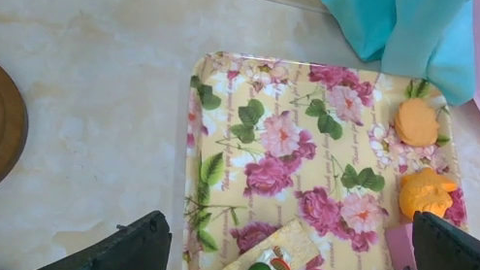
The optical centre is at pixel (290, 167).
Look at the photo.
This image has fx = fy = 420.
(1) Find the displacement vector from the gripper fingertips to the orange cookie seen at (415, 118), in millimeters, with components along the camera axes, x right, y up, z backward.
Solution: (101, 59, -187)
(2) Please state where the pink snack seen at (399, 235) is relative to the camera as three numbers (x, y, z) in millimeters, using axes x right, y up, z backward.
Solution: (78, -48, -299)
